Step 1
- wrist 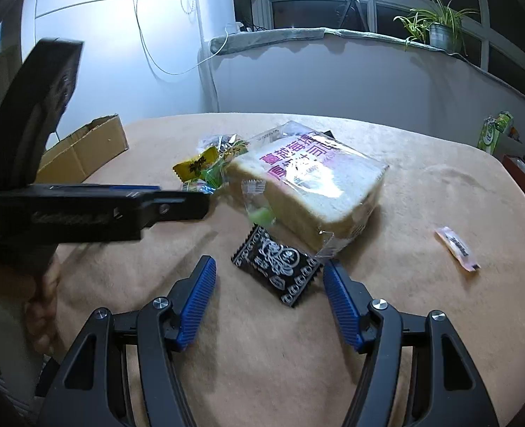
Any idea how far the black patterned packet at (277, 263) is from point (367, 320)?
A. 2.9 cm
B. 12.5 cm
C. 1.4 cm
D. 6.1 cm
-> D. 6.1 cm
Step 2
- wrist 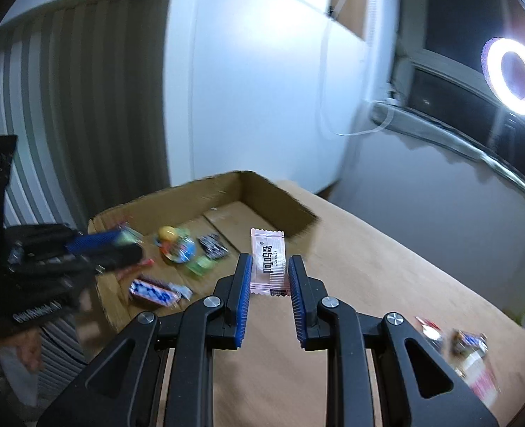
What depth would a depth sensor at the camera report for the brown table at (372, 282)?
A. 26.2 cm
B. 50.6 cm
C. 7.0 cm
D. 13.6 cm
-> A. 26.2 cm
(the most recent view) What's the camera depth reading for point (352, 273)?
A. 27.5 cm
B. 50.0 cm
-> A. 27.5 cm
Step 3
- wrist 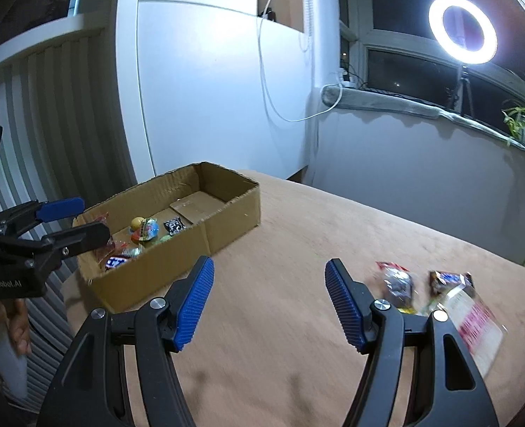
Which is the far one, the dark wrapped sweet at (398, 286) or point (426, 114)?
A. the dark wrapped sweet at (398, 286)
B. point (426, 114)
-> B. point (426, 114)
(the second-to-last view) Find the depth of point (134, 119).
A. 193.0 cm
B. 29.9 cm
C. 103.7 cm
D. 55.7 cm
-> B. 29.9 cm
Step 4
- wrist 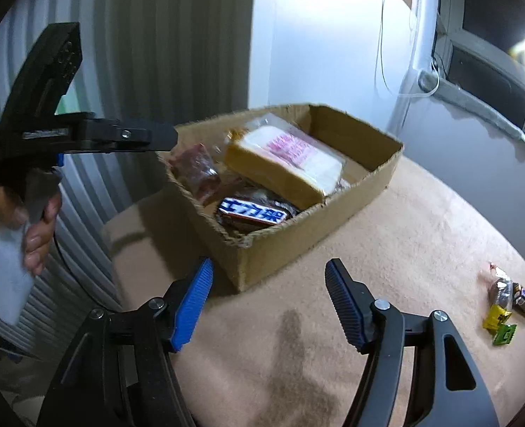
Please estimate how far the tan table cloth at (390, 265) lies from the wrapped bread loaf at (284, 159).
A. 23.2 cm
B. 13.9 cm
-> B. 13.9 cm
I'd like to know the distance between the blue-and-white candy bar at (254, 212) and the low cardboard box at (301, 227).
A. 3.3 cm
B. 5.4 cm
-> B. 5.4 cm
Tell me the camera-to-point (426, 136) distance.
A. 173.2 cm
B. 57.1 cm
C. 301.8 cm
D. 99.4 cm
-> B. 57.1 cm
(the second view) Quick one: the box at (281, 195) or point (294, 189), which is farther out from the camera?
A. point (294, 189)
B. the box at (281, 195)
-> A. point (294, 189)
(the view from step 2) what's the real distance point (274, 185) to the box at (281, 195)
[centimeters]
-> 1.8 cm
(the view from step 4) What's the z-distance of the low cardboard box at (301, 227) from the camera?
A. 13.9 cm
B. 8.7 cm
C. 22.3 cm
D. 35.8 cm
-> A. 13.9 cm
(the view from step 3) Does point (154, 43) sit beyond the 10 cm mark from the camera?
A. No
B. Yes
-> B. Yes
